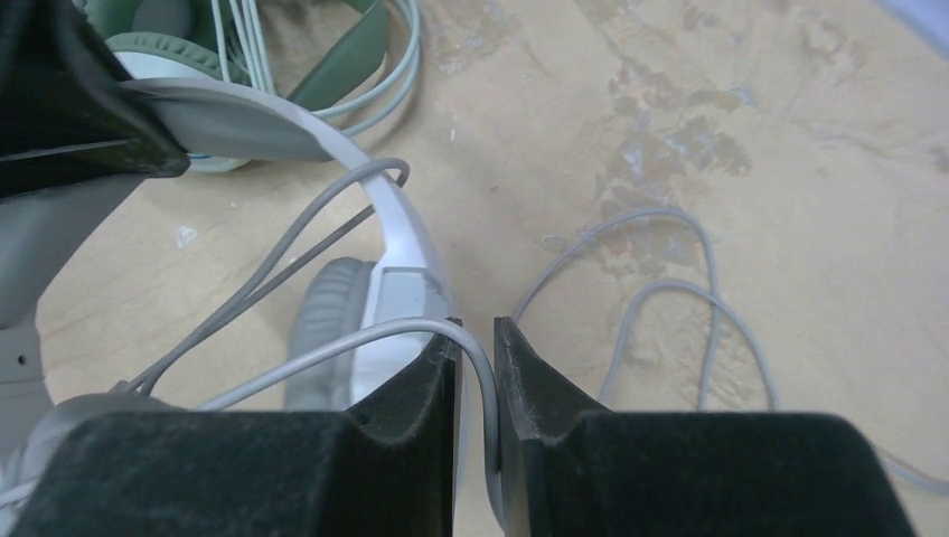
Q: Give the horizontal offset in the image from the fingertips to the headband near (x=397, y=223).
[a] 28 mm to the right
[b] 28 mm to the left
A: [b]
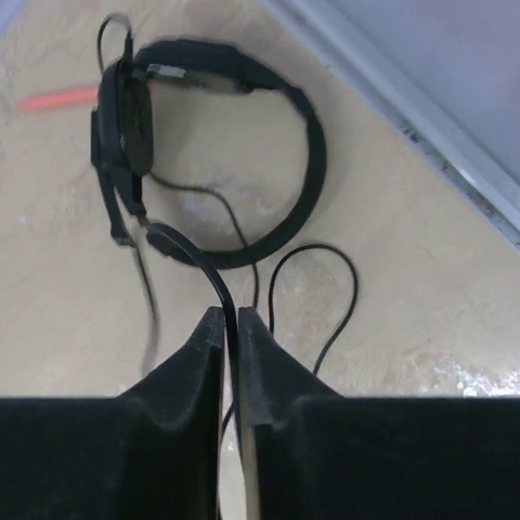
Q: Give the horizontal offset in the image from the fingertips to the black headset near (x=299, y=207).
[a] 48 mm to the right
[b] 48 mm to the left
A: [a]
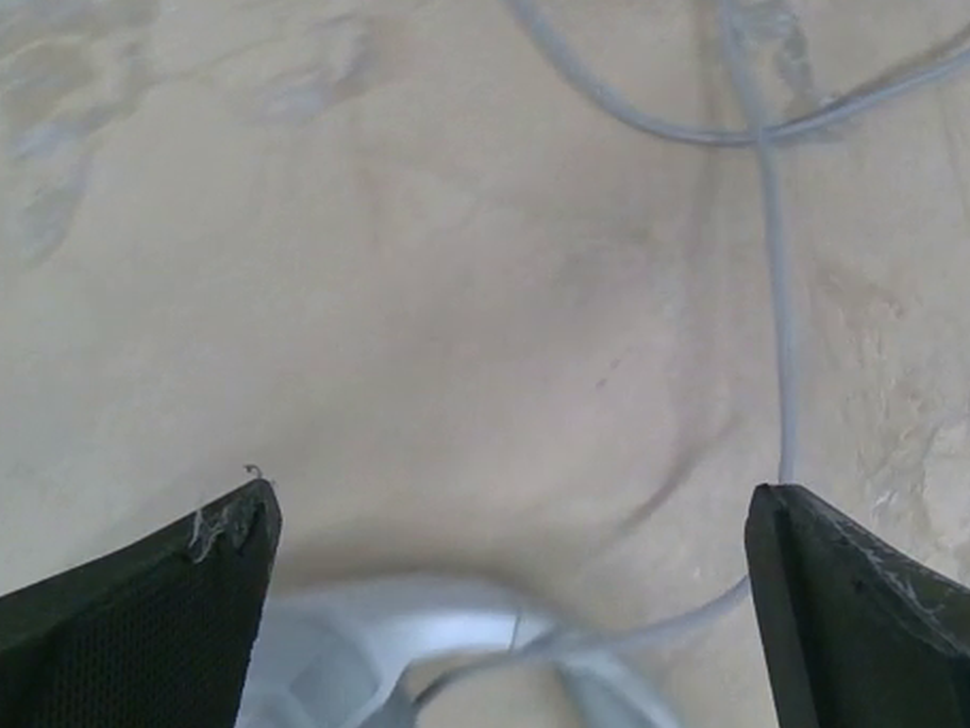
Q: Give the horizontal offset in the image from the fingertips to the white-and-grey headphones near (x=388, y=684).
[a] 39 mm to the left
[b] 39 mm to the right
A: [a]
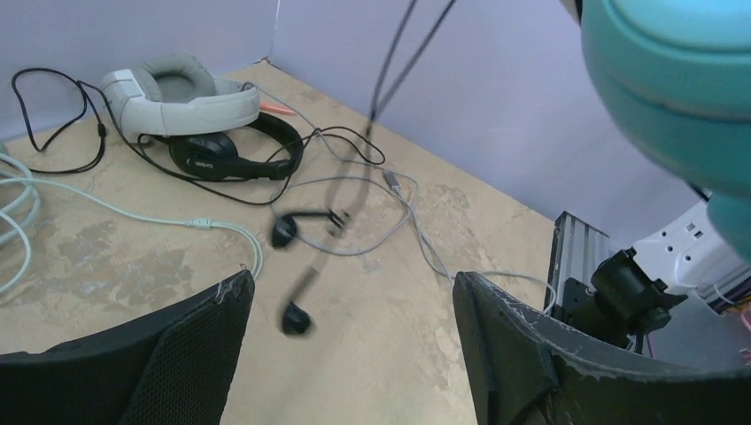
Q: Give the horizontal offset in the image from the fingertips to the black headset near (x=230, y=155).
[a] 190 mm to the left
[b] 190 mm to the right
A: [a]
